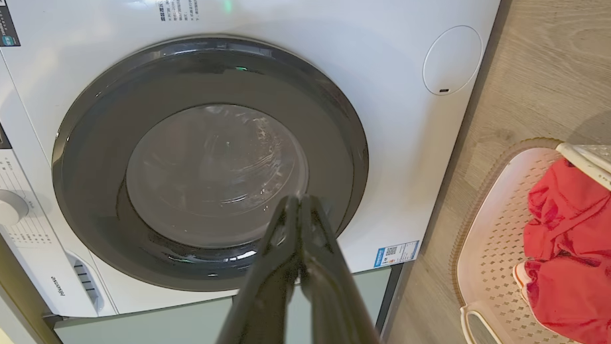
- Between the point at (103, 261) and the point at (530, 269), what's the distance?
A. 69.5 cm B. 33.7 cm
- A. 69.5 cm
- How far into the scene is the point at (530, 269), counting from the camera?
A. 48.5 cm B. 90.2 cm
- A. 48.5 cm
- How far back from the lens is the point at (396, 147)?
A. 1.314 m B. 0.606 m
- B. 0.606 m
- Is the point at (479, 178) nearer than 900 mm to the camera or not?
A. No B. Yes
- B. Yes
